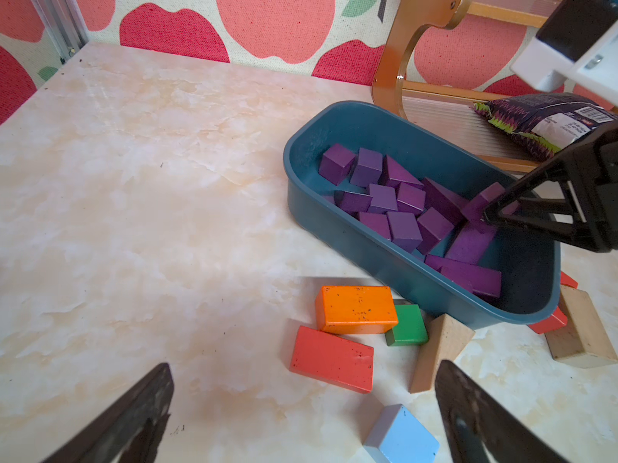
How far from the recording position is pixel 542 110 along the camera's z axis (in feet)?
1.251

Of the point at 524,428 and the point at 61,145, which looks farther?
the point at 61,145

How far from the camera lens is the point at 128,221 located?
0.240 meters

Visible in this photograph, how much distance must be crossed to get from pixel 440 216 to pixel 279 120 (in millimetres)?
239

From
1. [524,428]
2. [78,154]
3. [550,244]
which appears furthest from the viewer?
[78,154]

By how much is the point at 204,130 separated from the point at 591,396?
0.460 metres

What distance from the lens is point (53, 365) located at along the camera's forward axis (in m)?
0.173

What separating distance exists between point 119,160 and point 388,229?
0.965ft

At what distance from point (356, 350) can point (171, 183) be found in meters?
0.238

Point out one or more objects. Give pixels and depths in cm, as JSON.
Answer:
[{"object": "green block", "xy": [408, 324], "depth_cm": 21.9}, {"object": "light-blue block", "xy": [400, 437], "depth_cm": 16.5}, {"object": "red block", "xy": [331, 358], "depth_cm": 19.4}, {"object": "orange block", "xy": [356, 308], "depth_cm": 20.6}, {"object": "storage bin", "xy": [356, 248], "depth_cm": 22.8}]

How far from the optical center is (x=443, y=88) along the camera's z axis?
453 millimetres

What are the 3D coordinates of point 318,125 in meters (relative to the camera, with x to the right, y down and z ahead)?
(0.010, -0.104, 0.271)

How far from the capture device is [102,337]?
18.7cm

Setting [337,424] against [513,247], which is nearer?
[337,424]

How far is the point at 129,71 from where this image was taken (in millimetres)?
366

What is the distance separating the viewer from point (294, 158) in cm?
25.1

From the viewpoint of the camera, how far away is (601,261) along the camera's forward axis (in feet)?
1.056

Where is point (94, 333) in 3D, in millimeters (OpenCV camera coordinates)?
(-158, 70, 187)
